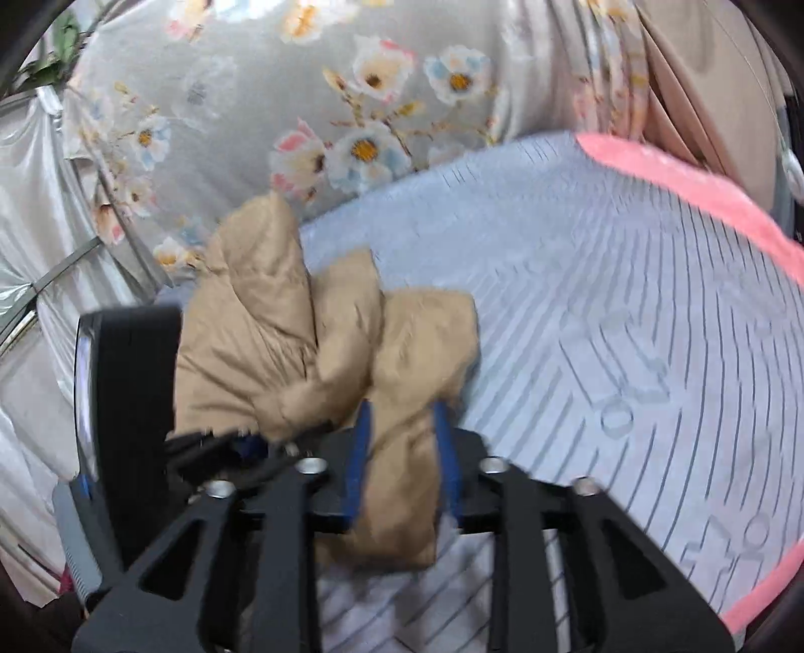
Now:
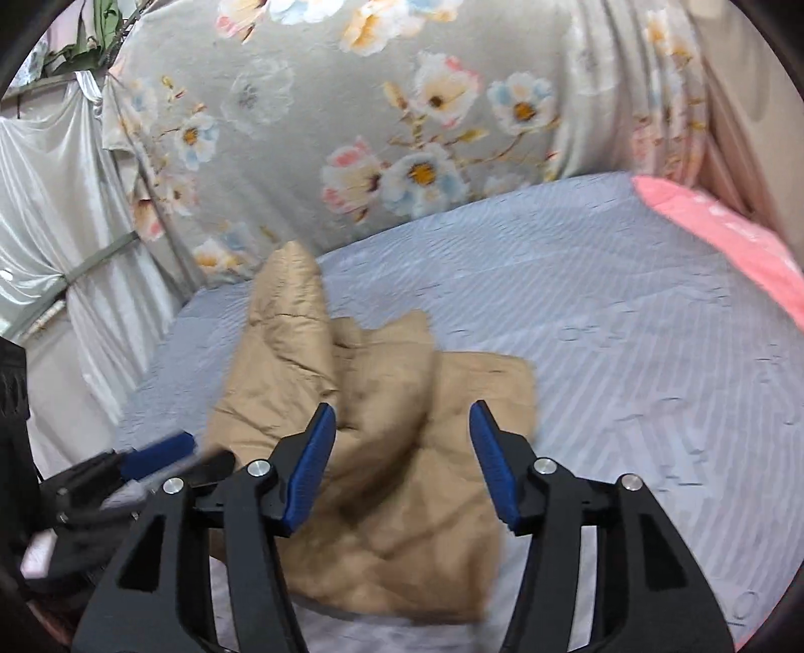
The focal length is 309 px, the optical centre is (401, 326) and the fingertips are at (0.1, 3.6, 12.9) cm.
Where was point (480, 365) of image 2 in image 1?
[422, 301]
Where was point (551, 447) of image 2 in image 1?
[492, 368]
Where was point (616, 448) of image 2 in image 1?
[562, 364]
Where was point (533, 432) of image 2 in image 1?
[472, 356]
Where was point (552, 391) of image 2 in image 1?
[490, 318]
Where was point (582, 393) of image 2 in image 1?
[521, 317]
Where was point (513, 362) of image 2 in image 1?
[453, 296]
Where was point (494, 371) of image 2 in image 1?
[435, 305]
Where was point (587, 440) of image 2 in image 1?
[528, 358]
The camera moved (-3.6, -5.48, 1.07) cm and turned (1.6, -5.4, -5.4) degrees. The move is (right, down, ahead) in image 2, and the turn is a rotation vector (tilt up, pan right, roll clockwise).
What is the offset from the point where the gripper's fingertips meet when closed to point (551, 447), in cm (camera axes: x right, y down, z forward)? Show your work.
Same point in image 1: (492, 368)
Lens distortion: too large to triangulate
Depth by eye: about 23.8 cm
Right of the camera: about 13.5 cm
Down from the camera: about 10.9 cm
From the fingertips = (right, down, depth) - fingertips = (13.5, 10.9, 23.8) - (0.1, 3.6, 12.9) = (13.4, 7.3, 10.9) cm
Would closing now pinch that exact spot? no
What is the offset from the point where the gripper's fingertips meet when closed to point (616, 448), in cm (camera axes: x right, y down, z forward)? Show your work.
Same point in image 1: (562, 364)
Lens distortion: too large to triangulate
Depth by eye: about 20.5 cm
Right of the camera: about 18.7 cm
Down from the camera: about 10.7 cm
From the fingertips = (right, down, depth) - fingertips = (18.7, 10.7, 20.5) - (0.1, 3.6, 12.9) = (18.6, 7.1, 7.6) cm
Would closing now pinch that exact spot? no
